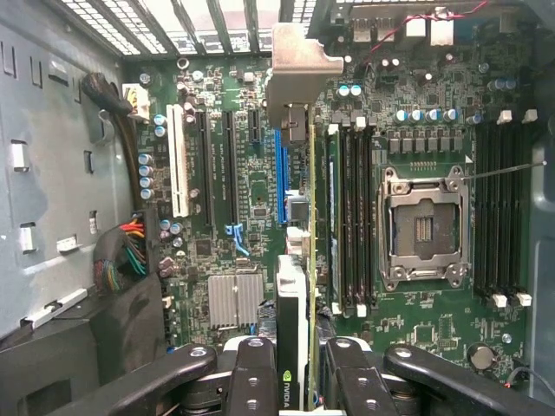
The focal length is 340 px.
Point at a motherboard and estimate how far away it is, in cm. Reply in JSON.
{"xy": [419, 117], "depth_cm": 26.7}
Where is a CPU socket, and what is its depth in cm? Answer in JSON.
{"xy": [422, 212], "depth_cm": 27.9}
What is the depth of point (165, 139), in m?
0.271
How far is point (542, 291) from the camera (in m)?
0.276
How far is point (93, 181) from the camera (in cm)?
21.9
